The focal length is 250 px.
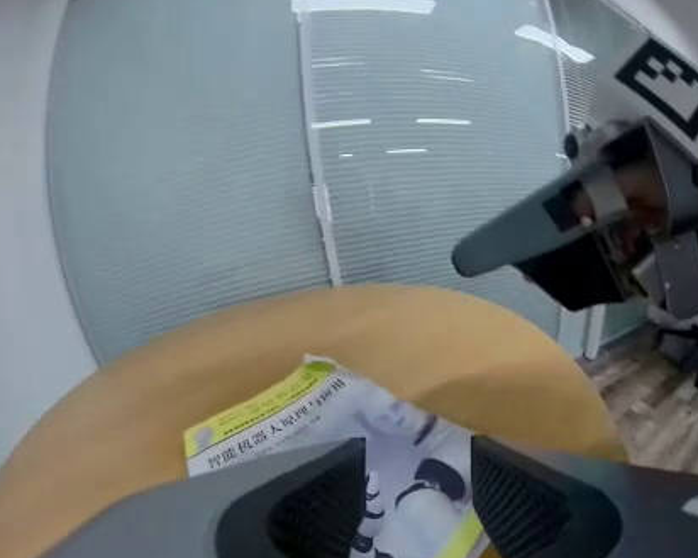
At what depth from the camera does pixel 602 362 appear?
1032 mm

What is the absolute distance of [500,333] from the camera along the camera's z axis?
0.324 meters

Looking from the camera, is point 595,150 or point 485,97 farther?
point 485,97

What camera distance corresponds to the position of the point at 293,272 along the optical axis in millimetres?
907

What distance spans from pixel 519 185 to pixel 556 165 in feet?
0.888

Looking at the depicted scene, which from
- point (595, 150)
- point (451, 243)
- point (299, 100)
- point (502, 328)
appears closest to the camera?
point (595, 150)

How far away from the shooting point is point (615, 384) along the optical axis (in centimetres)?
83.6

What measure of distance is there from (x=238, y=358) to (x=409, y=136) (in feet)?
2.804

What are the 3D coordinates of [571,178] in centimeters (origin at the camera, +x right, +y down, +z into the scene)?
(10.9, -5.7, 9.7)

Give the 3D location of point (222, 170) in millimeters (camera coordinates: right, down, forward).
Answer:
(-422, -357, 830)

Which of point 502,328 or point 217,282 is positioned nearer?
point 502,328

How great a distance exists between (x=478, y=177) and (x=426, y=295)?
64.2 centimetres

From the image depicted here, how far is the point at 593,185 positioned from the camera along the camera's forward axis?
0.089m

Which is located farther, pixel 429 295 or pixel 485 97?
pixel 485 97

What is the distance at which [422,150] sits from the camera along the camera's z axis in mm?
859

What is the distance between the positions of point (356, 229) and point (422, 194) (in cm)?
27.1

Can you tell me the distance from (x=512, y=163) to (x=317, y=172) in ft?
2.532

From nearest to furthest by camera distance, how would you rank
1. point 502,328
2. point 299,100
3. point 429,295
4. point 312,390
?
1. point 312,390
2. point 502,328
3. point 429,295
4. point 299,100

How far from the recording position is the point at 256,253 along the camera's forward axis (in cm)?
88.6

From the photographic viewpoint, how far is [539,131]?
34.16 inches

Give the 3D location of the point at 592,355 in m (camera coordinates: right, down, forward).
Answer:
(1.515, 0.450, 1.093)

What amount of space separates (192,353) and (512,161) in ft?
4.055

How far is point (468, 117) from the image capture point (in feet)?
2.764
